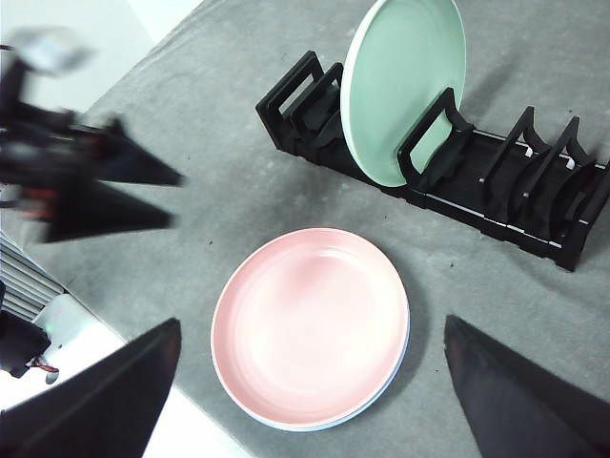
Prompt: Which border of the frame, left or right, lies nearest the rack located at (551, 202)?
Response: right

Prompt: If the image were mistakenly rotated 180 degrees, which side of centre would the rack located at (551, 202) land on, left or right?
Response: left

Prompt: To centre the green plate located at (407, 50) in the shot, which way should the camera pan, left or right?
Response: right

